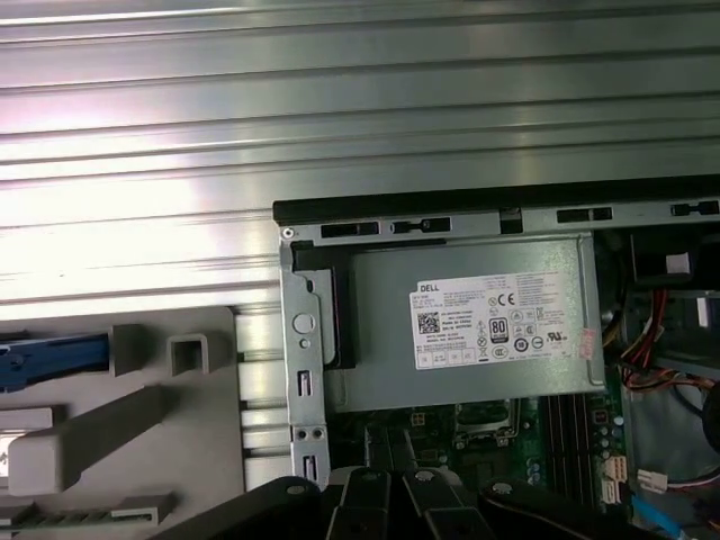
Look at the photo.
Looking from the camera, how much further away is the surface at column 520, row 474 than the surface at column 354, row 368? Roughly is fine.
138mm.

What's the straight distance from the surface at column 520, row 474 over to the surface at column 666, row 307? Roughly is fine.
181mm.

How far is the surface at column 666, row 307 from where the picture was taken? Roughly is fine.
361mm.

